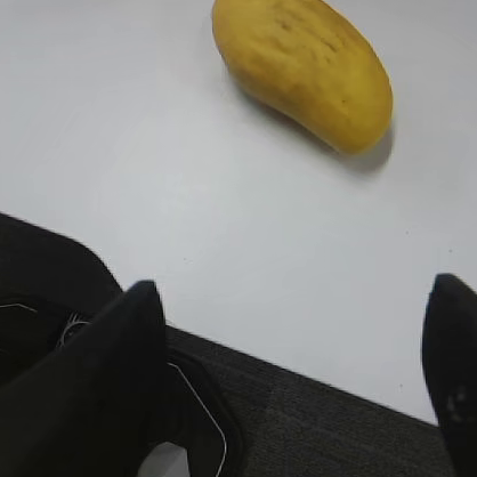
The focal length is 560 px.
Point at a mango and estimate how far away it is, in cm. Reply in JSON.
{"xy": [302, 57], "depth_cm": 26.9}
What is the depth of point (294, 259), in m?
0.296
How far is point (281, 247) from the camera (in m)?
0.297
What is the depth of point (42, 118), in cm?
30.9
